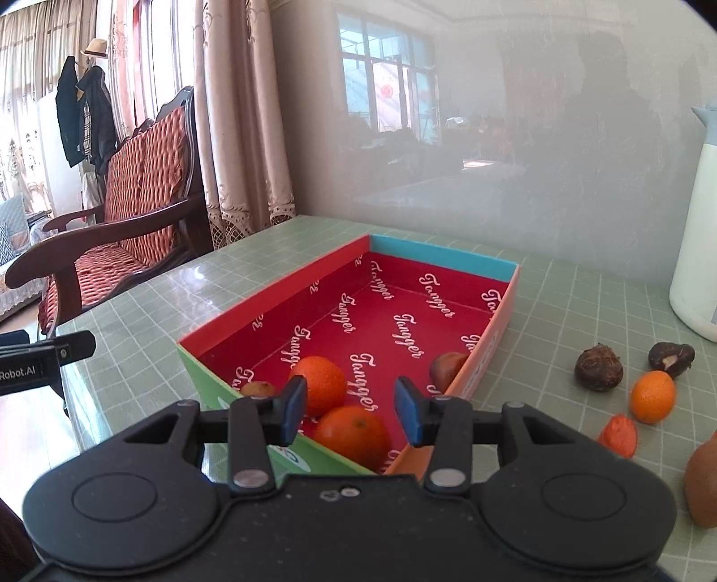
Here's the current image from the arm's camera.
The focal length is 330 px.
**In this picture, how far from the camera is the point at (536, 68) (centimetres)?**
31.0

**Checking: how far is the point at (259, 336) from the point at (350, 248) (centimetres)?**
12.7

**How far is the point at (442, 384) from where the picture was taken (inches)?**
8.0

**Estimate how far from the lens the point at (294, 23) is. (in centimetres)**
50.3

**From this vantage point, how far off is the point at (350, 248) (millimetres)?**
323

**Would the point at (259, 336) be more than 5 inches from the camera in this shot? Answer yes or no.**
yes

